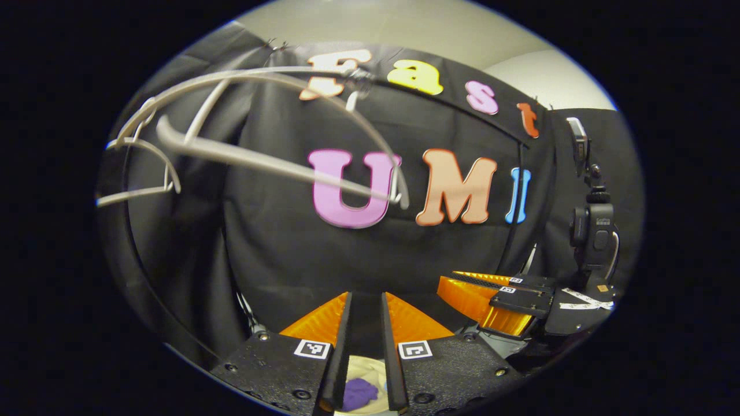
I need to know if the spot at pixel 351,172 is closer than 0.3 m to the camera.
a: Yes
b: No
-> b: No
Give me the depth of the spot at pixel 271,102.
a: 0.24 m
b: 0.50 m
-> b: 0.50 m
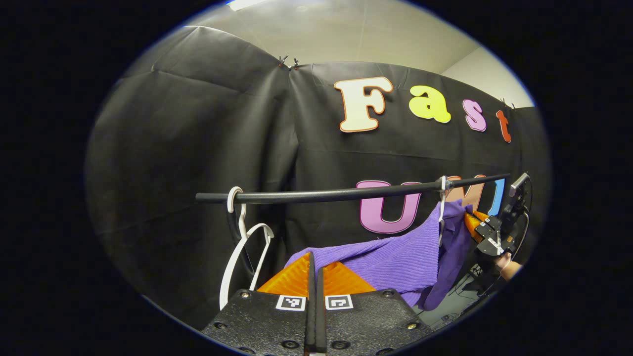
I need to know if the spot at pixel 372,228 is closer than 2 m to the camera.
a: Yes
b: No
-> a: Yes
Give me the depth of the spot at pixel 394,162.
a: 0.31 m
b: 0.16 m
c: 0.60 m
-> c: 0.60 m
